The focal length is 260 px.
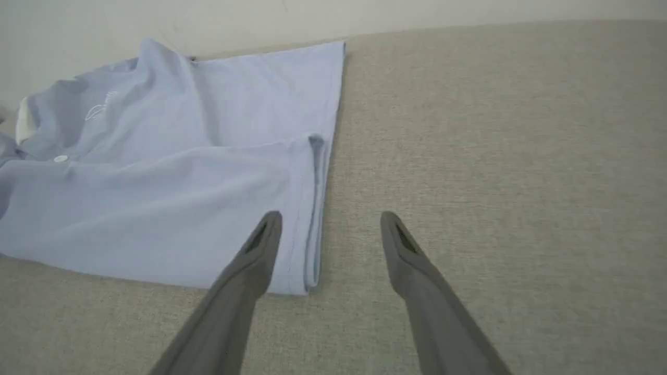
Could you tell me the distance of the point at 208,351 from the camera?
0.055 metres

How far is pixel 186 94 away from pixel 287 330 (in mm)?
278

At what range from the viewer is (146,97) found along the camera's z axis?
1.000 ft

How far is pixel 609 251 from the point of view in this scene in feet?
0.472

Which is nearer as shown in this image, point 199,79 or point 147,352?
point 147,352

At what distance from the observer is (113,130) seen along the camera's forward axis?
0.278 metres

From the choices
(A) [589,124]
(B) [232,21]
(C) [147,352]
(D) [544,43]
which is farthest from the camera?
(B) [232,21]

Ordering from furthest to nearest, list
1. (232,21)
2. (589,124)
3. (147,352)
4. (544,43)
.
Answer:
1. (232,21)
2. (544,43)
3. (589,124)
4. (147,352)

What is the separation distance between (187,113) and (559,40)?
1.368ft

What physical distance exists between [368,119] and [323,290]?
0.148 metres

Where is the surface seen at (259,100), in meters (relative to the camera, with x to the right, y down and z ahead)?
(-0.076, -0.090, 0.268)

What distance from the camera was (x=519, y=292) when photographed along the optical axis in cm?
14.2

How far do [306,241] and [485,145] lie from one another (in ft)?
0.500

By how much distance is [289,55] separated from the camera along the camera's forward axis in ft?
1.018

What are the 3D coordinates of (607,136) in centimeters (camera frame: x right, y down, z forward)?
(21.0, -3.8, 18.5)

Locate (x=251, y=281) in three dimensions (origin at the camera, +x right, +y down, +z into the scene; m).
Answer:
(-0.024, 0.029, 0.077)

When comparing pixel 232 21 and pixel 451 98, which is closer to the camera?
pixel 451 98

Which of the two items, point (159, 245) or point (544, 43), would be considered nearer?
point (159, 245)

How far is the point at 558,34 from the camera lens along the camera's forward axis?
0.278 metres

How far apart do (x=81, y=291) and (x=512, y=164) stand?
339 millimetres

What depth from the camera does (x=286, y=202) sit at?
0.188 m

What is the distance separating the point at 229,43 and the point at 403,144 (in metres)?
0.496

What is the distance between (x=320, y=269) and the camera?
0.544 feet
